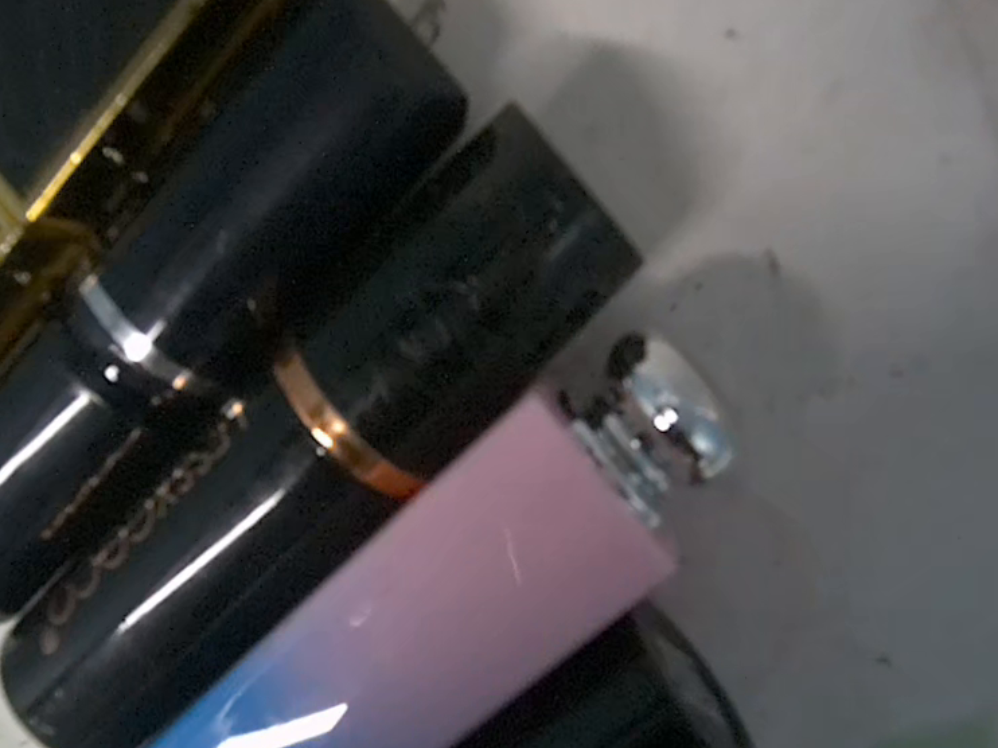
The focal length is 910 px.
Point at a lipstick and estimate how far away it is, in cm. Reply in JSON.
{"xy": [499, 254], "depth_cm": 8.0}
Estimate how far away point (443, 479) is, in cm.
8.4
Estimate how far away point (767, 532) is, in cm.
9.5
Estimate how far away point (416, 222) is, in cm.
8.2
